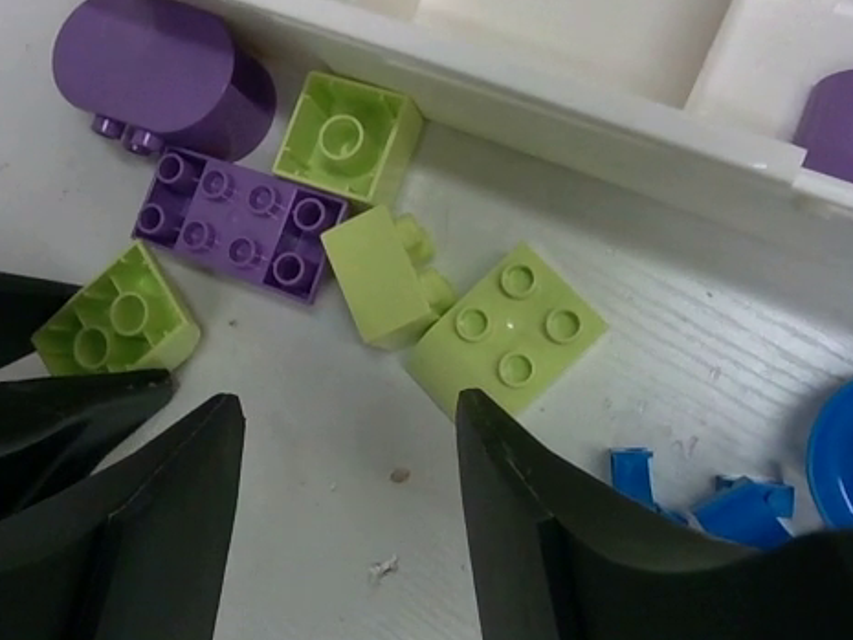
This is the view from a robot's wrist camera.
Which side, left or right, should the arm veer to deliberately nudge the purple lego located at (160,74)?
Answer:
left
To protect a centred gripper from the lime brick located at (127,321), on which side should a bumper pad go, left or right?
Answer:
left
